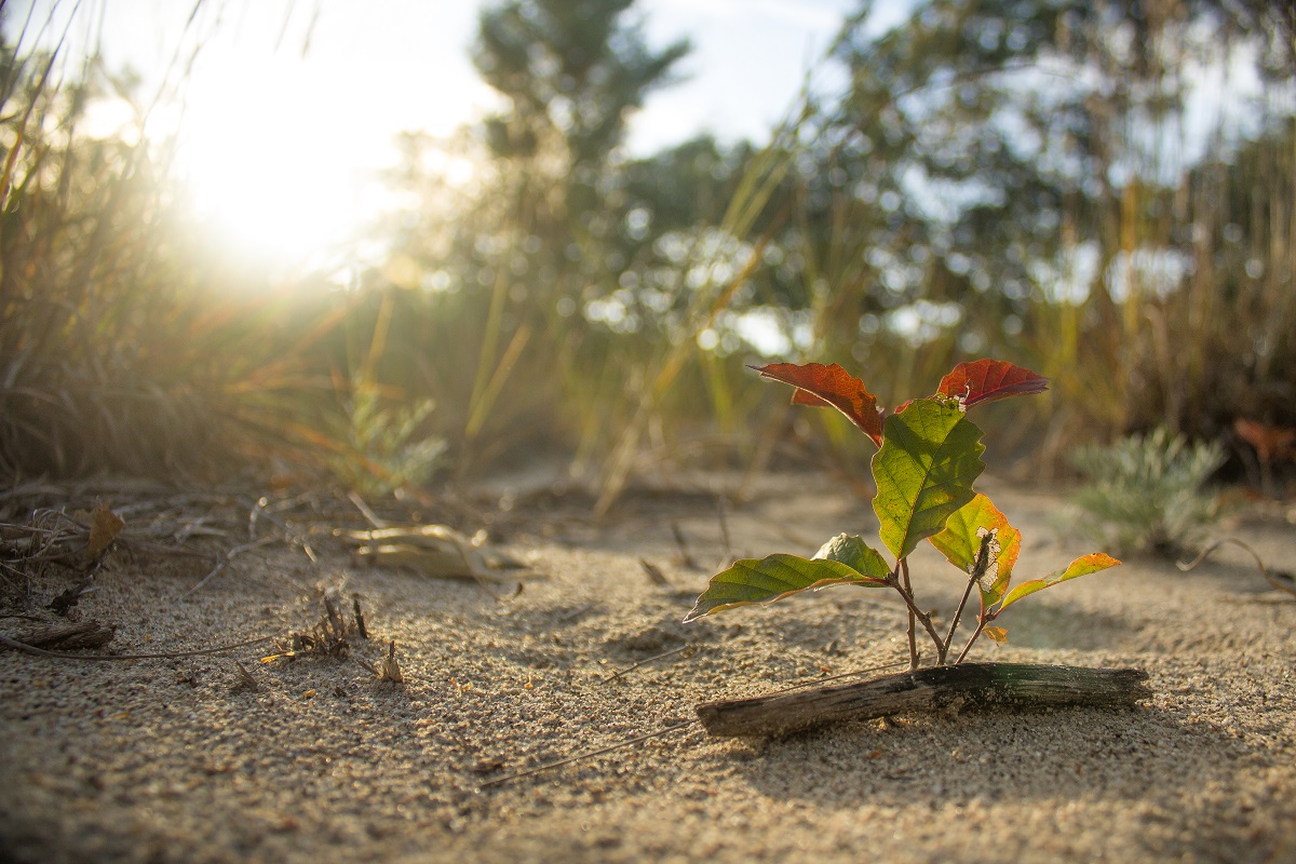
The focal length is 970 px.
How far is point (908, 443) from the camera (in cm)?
29.8
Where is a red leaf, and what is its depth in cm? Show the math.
Pixel: (829, 393)
Edge pixels: (752, 367), (881, 419)
Span in the image = sqrt((881 - 752)^2 + (419 - 367)^2) = 139 px
Real span ≈ 4.3 cm
Distance from the camera = focal length * real span / span in the image = 970 * 4.3 / 139 = 30.0 cm
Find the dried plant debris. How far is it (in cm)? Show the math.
Pixel: (433, 553)
Edge pixels: (335, 532), (534, 574)
Span in the image = sqrt((534 - 335)^2 + (574 - 532)^2) = 203 px
Real span ≈ 9.9 cm
Distance from the camera = focal length * real span / span in the image = 970 * 9.9 / 203 = 47.3 cm
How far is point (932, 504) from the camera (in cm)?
29.6
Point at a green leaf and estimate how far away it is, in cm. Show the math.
Pixel: (775, 580)
Edge pixels: (685, 617), (883, 563)
Span in the image = sqrt((883 - 685)^2 + (617 - 563)^2) = 205 px
Real span ≈ 6.2 cm
Distance from the camera = focal length * real span / span in the image = 970 * 6.2 / 205 = 29.3 cm
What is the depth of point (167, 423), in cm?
49.3
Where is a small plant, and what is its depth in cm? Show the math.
Pixel: (909, 504)
Edge pixels: (688, 621), (1045, 388)
Span in the image = sqrt((1045 - 688)^2 + (621 - 388)^2) = 426 px
Real span ≈ 13.1 cm
Distance from the camera = focal length * real span / span in the image = 970 * 13.1 / 426 = 29.8 cm
